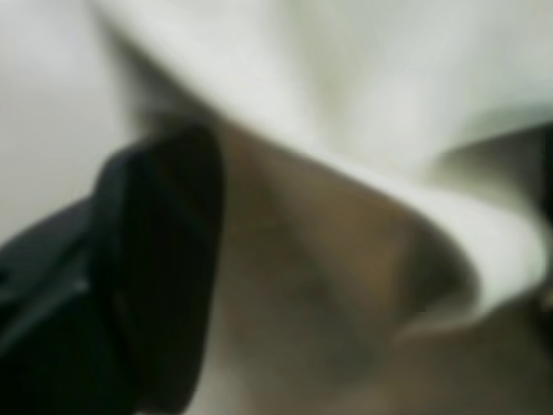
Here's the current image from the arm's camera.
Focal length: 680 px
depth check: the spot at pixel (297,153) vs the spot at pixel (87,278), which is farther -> spot at pixel (297,153)
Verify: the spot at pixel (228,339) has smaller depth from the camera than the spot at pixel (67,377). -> no
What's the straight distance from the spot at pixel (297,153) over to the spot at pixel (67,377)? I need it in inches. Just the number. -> 2.0
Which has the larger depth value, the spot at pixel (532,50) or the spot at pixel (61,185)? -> spot at pixel (61,185)
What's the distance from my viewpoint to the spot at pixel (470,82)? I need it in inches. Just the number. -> 4.3
